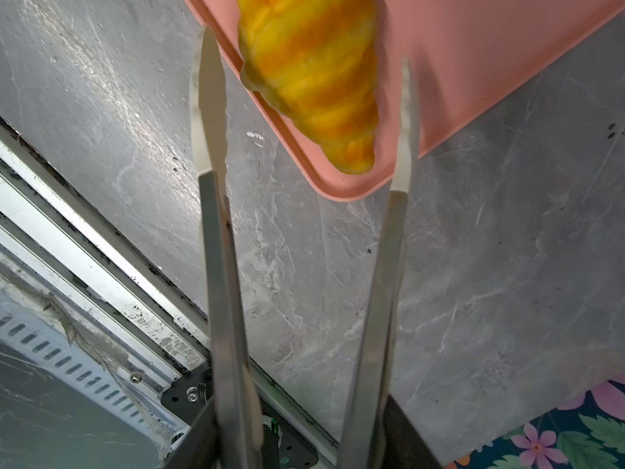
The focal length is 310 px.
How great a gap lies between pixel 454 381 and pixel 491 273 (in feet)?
0.46

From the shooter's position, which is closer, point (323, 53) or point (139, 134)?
point (323, 53)

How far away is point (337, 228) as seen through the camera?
0.26m

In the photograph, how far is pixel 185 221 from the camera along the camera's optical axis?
0.778 feet

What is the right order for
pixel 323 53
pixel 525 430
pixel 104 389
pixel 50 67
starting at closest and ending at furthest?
pixel 323 53 → pixel 50 67 → pixel 104 389 → pixel 525 430

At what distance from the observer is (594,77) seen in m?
0.24

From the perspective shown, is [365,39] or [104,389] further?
[104,389]

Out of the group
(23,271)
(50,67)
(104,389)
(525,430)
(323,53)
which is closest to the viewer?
(323,53)

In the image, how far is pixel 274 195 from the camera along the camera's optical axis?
0.24 m

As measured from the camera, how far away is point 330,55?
0.16 metres

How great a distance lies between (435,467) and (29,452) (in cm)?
42.0

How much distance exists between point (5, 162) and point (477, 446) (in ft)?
1.92

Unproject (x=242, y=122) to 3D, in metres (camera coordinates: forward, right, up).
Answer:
(0.214, -0.048, 0.073)

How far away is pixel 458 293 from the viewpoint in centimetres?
31.4

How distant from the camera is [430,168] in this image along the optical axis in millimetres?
252

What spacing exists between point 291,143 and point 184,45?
0.09m

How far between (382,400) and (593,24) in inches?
10.96

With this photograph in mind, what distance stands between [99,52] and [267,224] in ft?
0.49

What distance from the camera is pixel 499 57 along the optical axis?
221 millimetres

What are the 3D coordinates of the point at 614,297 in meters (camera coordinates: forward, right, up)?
(0.353, 0.325, -0.064)

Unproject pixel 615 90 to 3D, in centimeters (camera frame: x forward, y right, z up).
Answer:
(25.0, 23.3, 10.5)

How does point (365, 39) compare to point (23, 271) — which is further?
point (23, 271)

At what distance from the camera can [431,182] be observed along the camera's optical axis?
0.26 meters
